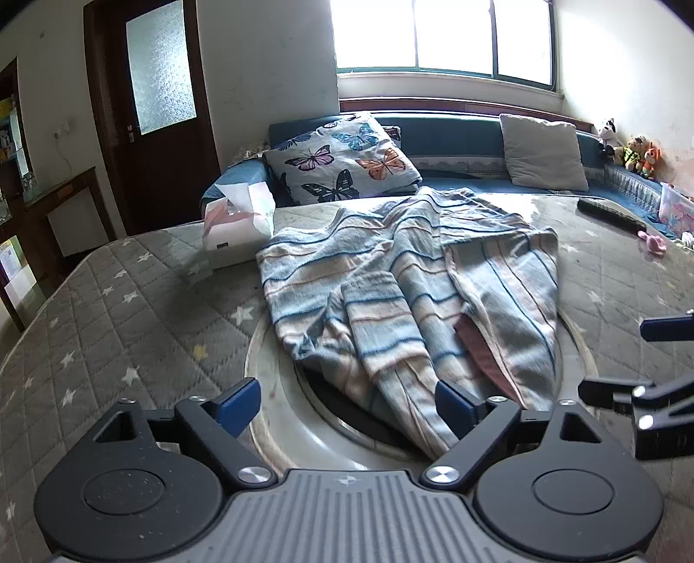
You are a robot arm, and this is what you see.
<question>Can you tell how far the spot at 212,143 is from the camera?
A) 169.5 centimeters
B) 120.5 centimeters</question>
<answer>A</answer>
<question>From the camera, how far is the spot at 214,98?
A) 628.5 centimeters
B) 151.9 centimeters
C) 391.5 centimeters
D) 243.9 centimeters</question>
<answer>B</answer>
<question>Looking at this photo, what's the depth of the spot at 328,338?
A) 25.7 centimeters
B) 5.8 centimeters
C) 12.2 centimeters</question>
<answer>A</answer>
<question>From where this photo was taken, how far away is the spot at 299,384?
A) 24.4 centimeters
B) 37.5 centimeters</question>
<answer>A</answer>
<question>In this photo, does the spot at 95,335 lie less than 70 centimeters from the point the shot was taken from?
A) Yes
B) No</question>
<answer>A</answer>
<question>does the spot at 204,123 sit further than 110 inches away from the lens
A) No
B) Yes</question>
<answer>A</answer>
